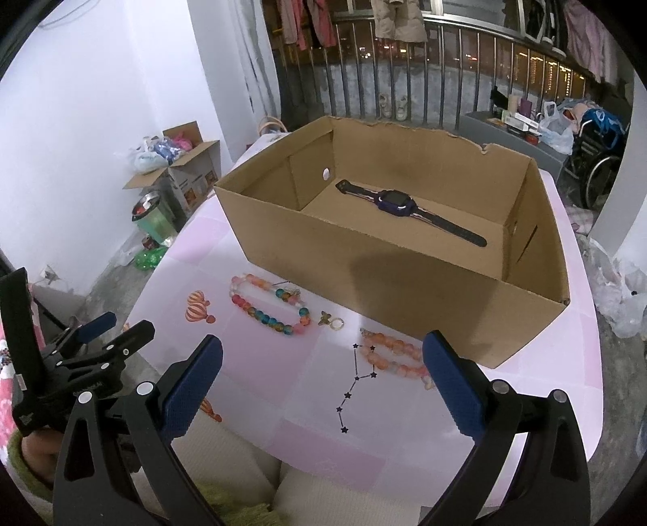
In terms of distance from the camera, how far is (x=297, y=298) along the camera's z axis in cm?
25.6

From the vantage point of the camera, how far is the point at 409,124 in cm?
186.9

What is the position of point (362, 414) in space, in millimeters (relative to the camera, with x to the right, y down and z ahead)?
(35, 118, 174)

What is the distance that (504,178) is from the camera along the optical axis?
0.233 metres

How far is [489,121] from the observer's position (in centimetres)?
80.6

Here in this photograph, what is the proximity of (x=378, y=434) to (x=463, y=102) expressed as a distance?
2350 mm

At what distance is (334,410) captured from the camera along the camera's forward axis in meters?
0.180

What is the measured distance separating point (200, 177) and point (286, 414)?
1.375 meters

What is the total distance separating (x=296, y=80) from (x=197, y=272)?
246.6 cm

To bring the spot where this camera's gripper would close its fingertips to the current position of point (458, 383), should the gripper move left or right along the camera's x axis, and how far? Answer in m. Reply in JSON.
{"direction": "right", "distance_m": 0.047}

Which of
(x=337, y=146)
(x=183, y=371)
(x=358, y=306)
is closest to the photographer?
(x=183, y=371)

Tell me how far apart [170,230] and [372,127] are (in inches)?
45.53

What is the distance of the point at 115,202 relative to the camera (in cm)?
107.2

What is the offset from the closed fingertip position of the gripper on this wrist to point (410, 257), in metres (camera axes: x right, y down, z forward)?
(0.050, -0.042, 0.007)

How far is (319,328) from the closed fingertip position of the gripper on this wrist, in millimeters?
104

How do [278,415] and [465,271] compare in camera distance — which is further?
[278,415]

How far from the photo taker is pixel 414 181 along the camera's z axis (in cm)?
32.2

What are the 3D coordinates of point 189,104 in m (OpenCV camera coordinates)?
(-0.698, -0.868, 0.979)

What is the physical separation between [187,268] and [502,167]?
438 millimetres

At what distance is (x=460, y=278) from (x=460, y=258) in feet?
0.520

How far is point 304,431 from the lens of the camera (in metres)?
0.172

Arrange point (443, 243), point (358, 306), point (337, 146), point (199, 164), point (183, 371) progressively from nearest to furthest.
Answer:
point (183, 371)
point (358, 306)
point (443, 243)
point (337, 146)
point (199, 164)

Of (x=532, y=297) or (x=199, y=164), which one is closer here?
(x=532, y=297)

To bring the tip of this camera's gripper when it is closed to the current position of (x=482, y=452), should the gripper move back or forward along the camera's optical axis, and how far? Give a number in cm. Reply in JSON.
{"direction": "back", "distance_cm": 9.0}

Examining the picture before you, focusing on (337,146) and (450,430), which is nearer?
(450,430)

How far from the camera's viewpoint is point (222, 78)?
91.9cm

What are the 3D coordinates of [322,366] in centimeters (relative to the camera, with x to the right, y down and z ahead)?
(0.3, 8.7, 20.7)
